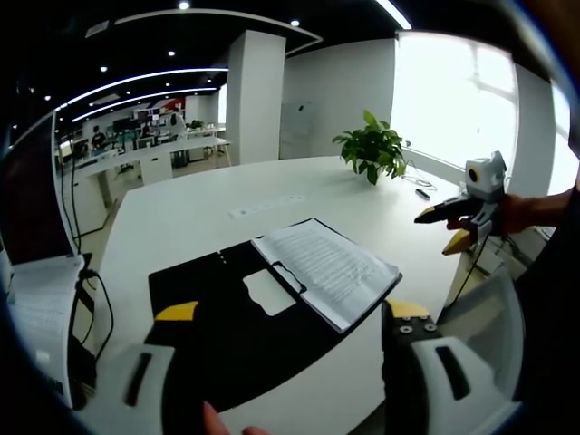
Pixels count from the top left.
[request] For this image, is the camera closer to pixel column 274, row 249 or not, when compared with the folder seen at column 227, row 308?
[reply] nope
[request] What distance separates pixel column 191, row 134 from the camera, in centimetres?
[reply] about 386.6 centimetres
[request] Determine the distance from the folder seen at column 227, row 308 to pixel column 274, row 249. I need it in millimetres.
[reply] about 180 millimetres
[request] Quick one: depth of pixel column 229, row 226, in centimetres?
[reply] about 52.8 centimetres
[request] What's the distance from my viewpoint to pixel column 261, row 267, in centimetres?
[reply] about 39.2 centimetres
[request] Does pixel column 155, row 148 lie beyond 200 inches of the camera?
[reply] nope
